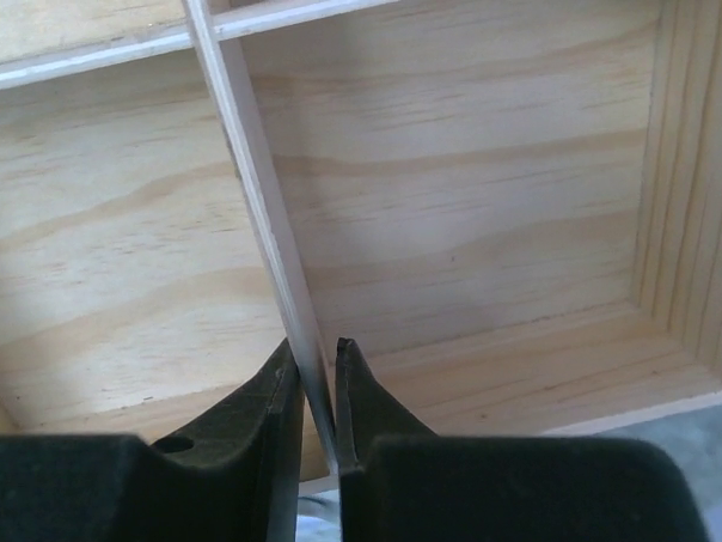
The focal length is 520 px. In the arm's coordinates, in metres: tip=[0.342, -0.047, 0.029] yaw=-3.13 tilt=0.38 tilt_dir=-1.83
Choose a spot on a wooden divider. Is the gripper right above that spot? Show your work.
Wooden divider: pixel (261, 203)
Spot straight below the gripper: (316, 313)
Gap right in the image ≈ -0.012 m
Gap up in the image ≈ 0.051 m
Image right, in the arm's axes = (cos(yaw), sin(yaw)) = (cos(-3.13), sin(-3.13)) = (-1.000, -0.012)
Image up, in the arm's axes = (-sin(yaw), cos(yaw)) = (0.012, -1.000)
Move = gap right × image right + gap up × image up = -0.012 × (-1.000, -0.012) + 0.051 × (0.012, -1.000) = (0.013, -0.051) m
Goal = tip + move = (0.342, -0.047) + (0.013, -0.051) = (0.355, -0.098) m
Length of the move = √(0.013² + (-0.051)²) = 0.053 m
Lined up (within 0.02 m)? 0.053 ≥ 0.02, so no
